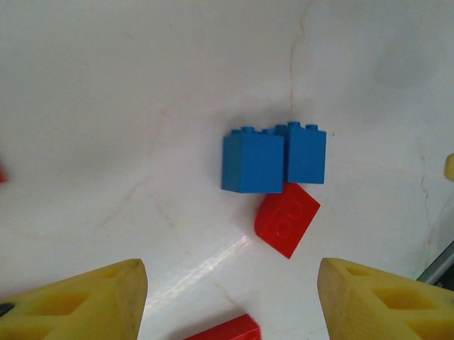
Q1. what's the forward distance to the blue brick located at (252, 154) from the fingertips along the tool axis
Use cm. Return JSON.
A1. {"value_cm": 9}

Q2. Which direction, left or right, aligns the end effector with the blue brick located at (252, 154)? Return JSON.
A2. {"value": "right"}

